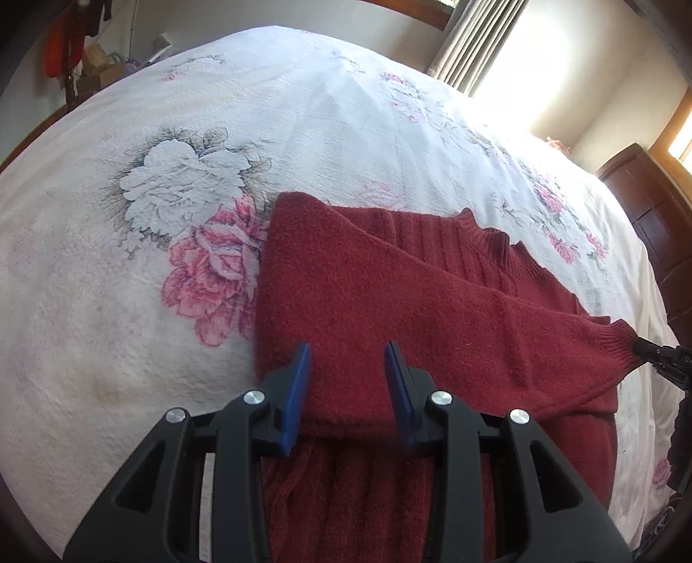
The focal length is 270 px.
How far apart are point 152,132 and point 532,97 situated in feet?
6.481

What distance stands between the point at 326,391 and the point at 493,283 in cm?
21.0

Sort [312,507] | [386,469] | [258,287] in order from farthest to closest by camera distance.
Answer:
[258,287] > [386,469] > [312,507]

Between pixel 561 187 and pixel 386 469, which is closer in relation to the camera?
pixel 386 469

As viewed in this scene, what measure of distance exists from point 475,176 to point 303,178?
13.71 inches

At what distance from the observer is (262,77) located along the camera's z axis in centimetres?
39.5

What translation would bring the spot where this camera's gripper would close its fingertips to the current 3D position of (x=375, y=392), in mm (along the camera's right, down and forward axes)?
(15, 23, 6)

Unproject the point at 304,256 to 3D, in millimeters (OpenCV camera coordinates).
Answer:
(-29, -20, 177)

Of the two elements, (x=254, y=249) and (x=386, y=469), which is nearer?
(x=386, y=469)

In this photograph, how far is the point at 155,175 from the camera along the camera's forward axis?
0.185 meters

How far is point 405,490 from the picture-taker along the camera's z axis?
0.378ft

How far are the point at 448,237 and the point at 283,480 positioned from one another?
26.1 centimetres

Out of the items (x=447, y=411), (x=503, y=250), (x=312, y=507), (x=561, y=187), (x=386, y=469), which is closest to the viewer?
(x=447, y=411)

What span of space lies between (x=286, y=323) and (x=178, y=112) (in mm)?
345

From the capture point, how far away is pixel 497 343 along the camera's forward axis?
0.615 feet

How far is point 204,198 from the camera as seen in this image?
19.3 centimetres

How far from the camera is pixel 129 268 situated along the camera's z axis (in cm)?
13.7

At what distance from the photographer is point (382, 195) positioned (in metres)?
0.294

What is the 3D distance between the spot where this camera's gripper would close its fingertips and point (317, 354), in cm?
1.8

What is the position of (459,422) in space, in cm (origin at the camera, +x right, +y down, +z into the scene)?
(3.1, 3.8, 6.2)

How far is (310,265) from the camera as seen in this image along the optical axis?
175mm

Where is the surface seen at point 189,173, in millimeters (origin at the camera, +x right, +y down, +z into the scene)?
(-149, -106, 202)

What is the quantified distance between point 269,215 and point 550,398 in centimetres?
28.1

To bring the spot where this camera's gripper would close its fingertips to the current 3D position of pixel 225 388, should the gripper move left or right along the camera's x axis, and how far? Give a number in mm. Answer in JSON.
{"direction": "left", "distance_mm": 66}

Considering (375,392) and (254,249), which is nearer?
(375,392)

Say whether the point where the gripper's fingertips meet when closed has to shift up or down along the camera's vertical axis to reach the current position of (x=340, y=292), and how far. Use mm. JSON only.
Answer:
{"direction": "up", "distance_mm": 30}

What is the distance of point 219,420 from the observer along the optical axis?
0.211 feet
